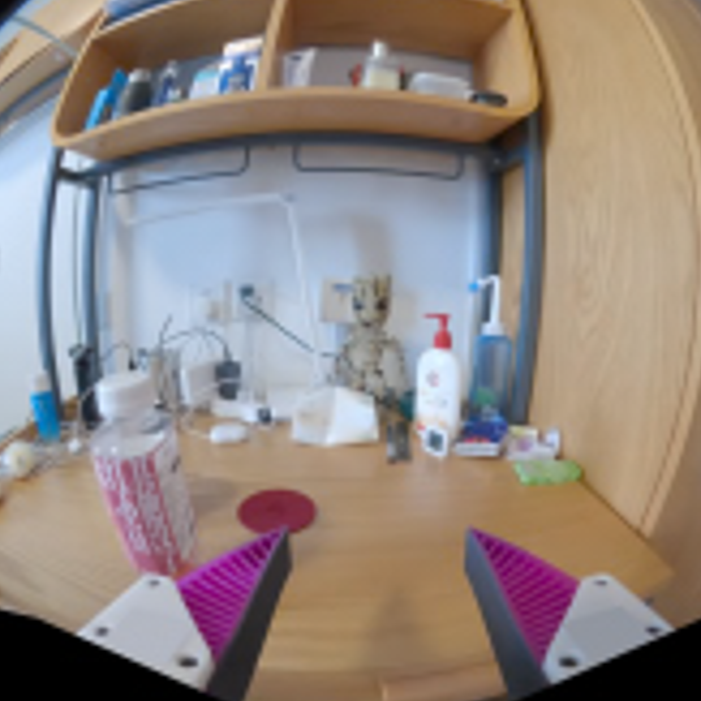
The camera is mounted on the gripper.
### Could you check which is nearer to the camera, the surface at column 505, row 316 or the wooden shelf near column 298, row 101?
The closer one is the wooden shelf near column 298, row 101.

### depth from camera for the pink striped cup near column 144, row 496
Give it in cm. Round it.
It's roughly 19cm from the lens.

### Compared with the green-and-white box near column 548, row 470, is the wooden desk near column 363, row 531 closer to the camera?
yes

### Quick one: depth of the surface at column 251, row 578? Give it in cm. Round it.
About 10cm.

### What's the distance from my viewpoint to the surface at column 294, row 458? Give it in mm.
508mm, roughly.

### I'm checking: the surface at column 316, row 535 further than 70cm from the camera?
no

